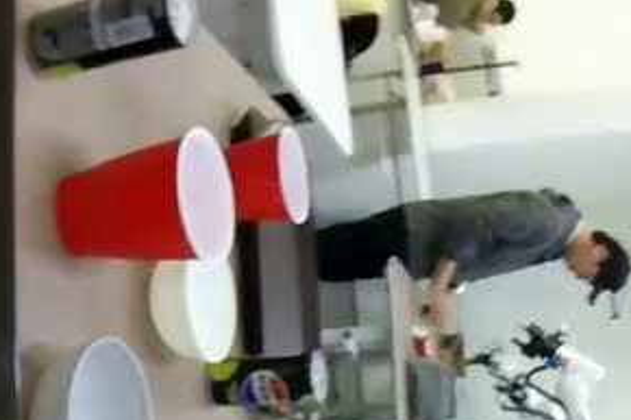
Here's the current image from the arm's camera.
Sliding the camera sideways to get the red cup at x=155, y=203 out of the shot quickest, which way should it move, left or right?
right
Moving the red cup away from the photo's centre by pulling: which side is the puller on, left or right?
left
